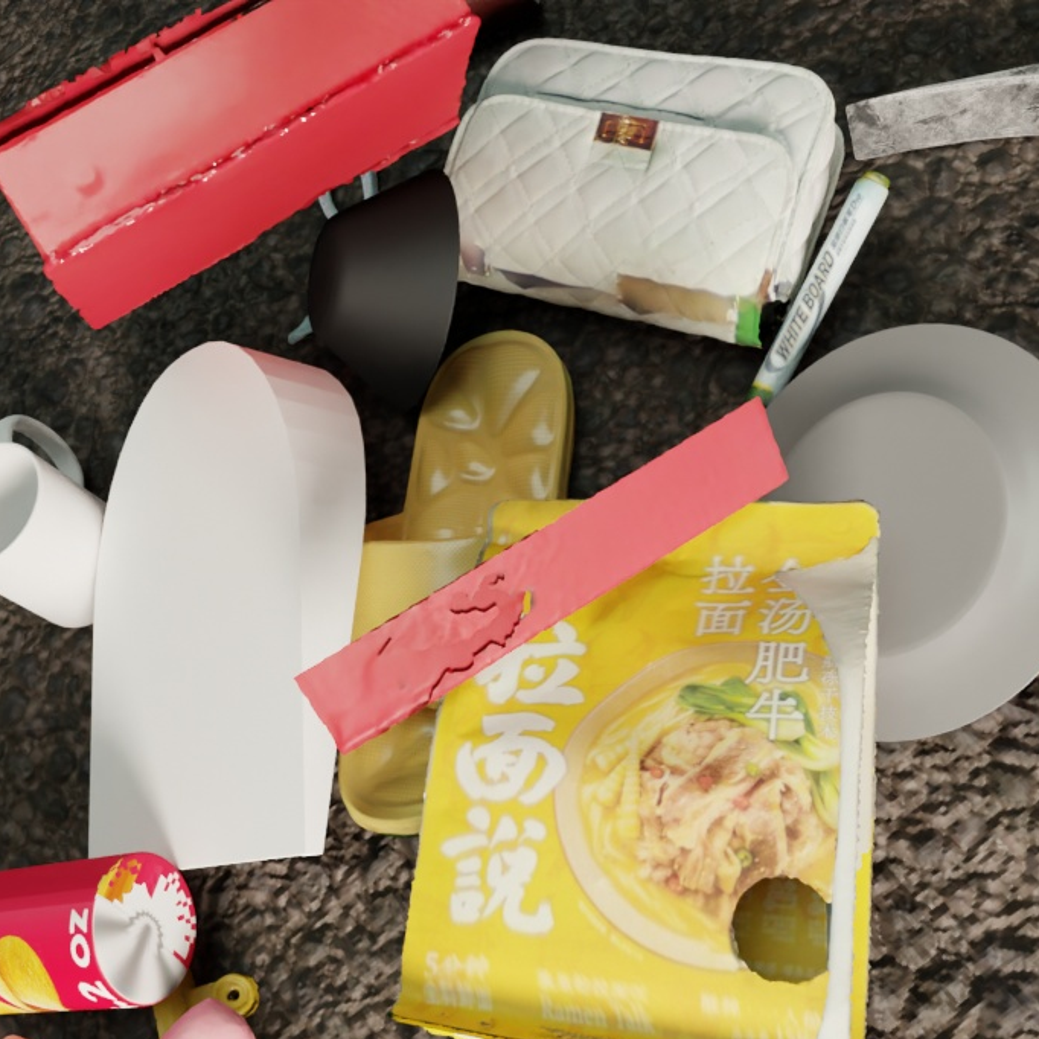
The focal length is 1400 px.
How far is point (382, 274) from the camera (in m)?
0.69
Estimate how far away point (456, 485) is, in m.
0.63
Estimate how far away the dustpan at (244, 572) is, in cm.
69.7
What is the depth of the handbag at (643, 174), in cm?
70.6
